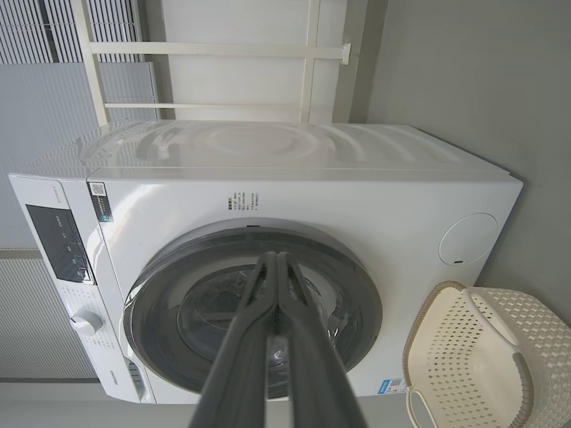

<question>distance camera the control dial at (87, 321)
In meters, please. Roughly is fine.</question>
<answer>around 0.51 meters</answer>
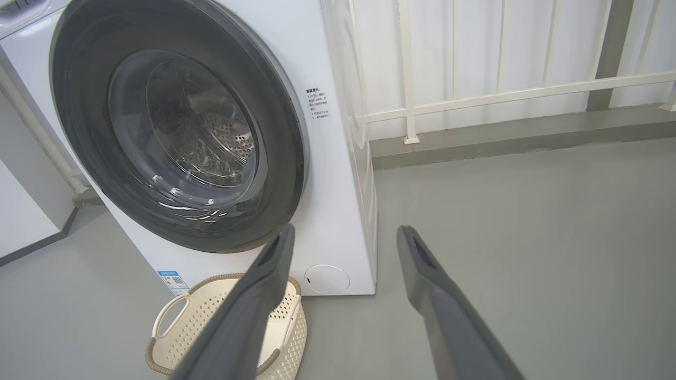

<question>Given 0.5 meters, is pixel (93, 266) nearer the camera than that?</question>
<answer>no</answer>
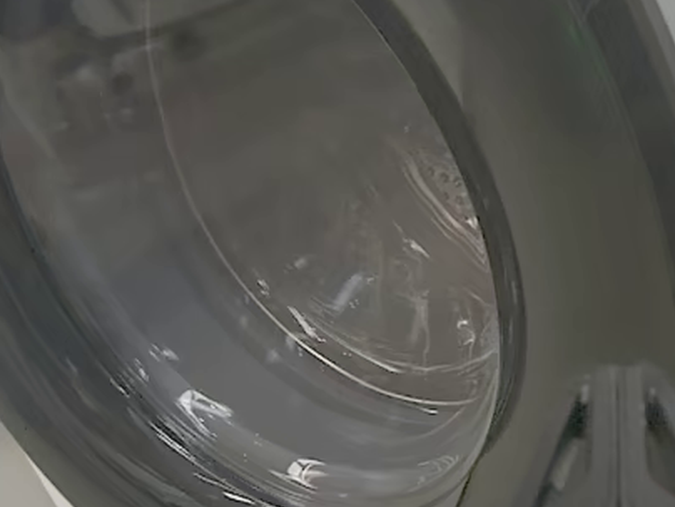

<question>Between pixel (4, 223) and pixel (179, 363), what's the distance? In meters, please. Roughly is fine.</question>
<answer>around 0.11 meters</answer>
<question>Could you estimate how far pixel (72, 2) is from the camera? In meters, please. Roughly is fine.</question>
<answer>around 0.40 meters</answer>
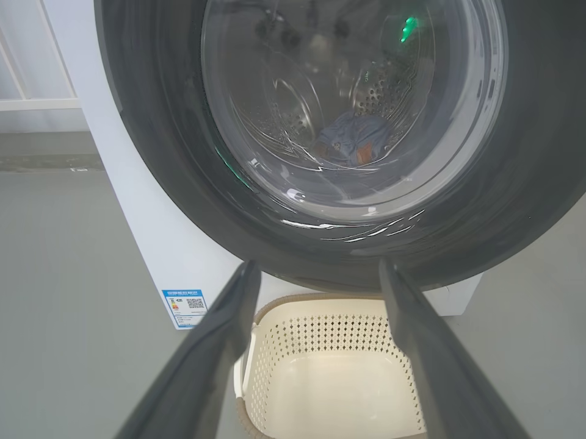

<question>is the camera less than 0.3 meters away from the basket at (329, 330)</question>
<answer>no</answer>
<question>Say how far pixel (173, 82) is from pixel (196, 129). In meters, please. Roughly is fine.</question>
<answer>around 0.05 meters</answer>
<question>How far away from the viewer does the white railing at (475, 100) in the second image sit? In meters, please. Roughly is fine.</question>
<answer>around 1.11 meters</answer>
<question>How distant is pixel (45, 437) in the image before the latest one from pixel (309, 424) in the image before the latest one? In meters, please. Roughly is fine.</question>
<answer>around 0.15 meters</answer>
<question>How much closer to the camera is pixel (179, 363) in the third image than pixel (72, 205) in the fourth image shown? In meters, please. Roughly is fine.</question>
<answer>0.47 meters</answer>
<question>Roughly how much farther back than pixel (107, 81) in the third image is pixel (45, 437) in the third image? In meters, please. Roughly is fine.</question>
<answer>around 0.07 meters</answer>
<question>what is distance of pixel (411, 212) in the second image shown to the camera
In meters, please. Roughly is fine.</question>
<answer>around 0.89 meters</answer>
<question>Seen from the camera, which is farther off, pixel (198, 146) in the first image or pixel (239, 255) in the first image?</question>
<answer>pixel (198, 146) in the first image</answer>
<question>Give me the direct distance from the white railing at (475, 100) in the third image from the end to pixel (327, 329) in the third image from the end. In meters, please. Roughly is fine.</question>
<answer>around 1.08 meters</answer>
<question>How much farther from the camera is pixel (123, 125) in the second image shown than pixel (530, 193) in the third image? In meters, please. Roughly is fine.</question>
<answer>0.27 meters</answer>
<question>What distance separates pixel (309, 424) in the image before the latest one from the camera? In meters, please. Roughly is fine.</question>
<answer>around 0.44 meters</answer>
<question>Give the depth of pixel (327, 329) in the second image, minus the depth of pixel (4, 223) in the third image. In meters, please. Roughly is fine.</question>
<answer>0.09 meters</answer>
